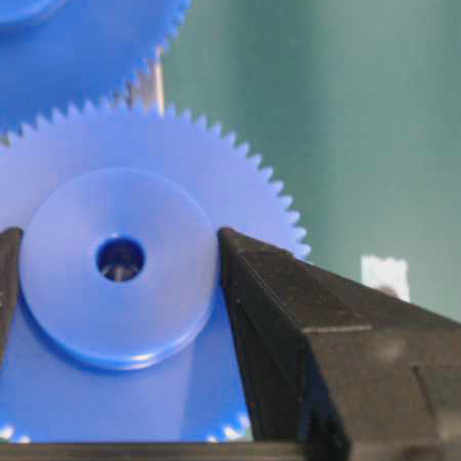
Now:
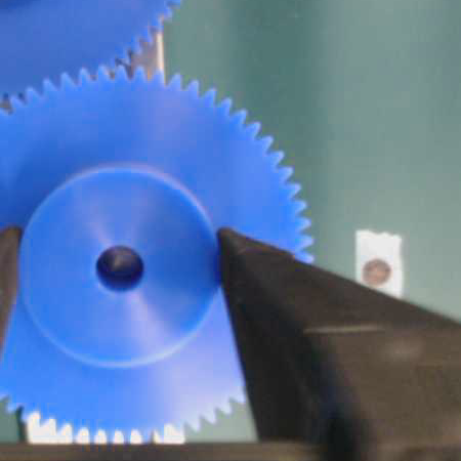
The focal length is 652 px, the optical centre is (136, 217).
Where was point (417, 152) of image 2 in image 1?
[416, 177]
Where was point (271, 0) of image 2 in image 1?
[265, 32]
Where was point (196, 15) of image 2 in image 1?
[192, 49]
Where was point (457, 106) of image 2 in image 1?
[454, 130]
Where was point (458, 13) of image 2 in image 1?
[450, 40]
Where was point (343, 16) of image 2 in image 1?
[337, 46]
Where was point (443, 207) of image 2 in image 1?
[445, 231]
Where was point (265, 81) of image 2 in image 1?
[262, 111]
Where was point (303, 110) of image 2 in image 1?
[301, 138]
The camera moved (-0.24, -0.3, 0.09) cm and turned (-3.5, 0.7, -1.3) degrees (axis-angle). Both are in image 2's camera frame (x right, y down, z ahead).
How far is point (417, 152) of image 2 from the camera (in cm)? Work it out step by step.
Same point in image 1: (416, 177)
Lens distortion: small
Corrected for the turn = (416, 177) rotated by (3.5, -0.7, 1.3) degrees = (409, 143)
Shift in y = 143 - 152 = -9 px, too small to triangulate
Depth by eye ~ 23.0 cm
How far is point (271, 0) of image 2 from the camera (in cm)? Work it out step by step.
Same point in image 1: (265, 32)
Lens distortion: small
Corrected for the turn = (265, 32) rotated by (3.5, -0.7, 1.3) degrees = (264, -8)
Shift in y = -8 - 0 = -8 px, too small to triangulate
Depth by eye ~ 22.3 cm
